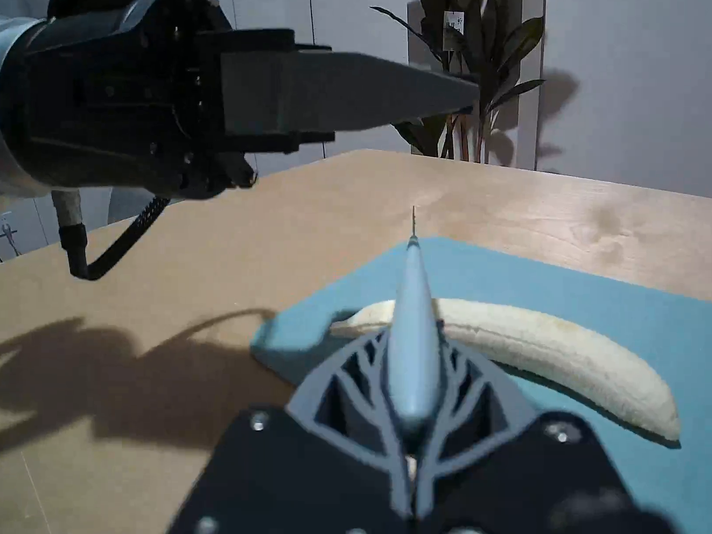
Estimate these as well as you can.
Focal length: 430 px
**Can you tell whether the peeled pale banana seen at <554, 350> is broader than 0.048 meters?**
No.

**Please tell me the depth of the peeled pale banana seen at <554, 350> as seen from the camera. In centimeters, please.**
I'd estimate 19.5 centimeters.

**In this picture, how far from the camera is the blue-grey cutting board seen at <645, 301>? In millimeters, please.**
265 millimeters.

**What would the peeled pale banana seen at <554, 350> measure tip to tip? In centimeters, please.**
Probably 12.0 centimeters.

